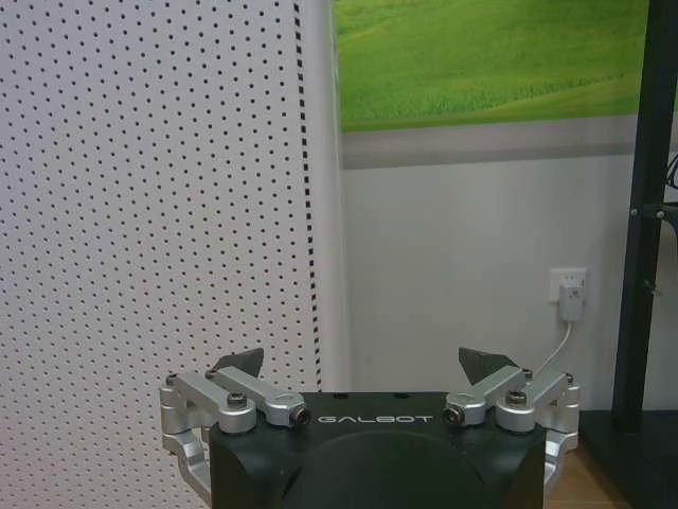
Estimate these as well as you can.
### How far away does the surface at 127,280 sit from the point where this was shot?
About 50.8 cm

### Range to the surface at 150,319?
About 51.7 cm

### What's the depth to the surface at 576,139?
About 92.6 cm

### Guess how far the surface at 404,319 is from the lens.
About 105.1 cm

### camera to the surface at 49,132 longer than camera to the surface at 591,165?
No

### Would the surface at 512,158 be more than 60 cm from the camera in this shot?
Yes

